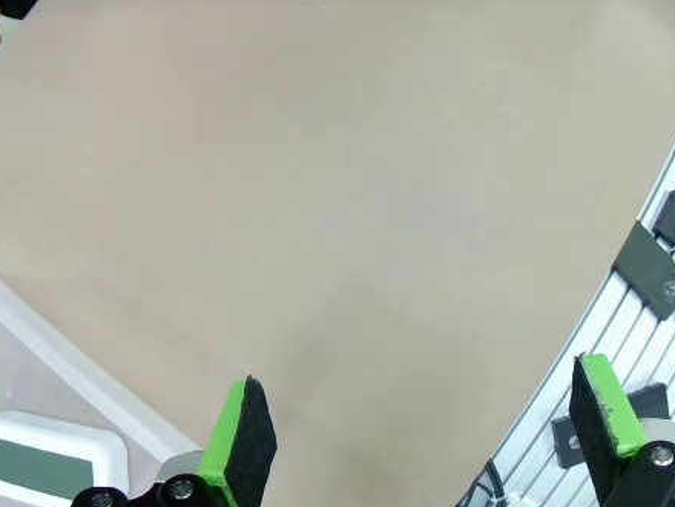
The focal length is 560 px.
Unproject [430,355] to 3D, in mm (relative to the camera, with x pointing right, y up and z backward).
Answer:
(75, -84, -446)

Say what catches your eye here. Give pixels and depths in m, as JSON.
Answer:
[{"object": "bare clock", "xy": [46, 461], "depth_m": 0.392}]

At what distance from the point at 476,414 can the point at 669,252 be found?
342 millimetres

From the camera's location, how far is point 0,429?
0.393m

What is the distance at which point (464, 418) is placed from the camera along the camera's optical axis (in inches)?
17.44

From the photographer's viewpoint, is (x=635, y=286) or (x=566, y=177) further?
(x=635, y=286)

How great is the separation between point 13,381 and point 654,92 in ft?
2.175

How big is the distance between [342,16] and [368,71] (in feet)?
0.192

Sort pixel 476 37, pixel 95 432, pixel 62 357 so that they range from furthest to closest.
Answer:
pixel 476 37 → pixel 95 432 → pixel 62 357

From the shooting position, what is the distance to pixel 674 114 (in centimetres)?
45.5

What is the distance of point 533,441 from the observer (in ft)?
1.911

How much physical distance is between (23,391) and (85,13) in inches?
14.06

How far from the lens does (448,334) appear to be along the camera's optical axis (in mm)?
447

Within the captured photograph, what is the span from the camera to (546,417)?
585 millimetres

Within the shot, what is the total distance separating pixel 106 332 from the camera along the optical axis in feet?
1.469

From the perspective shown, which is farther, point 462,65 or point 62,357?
point 462,65

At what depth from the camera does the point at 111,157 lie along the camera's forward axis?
1.497 ft

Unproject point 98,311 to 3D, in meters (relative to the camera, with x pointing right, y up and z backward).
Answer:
(-0.206, -0.051, -0.449)
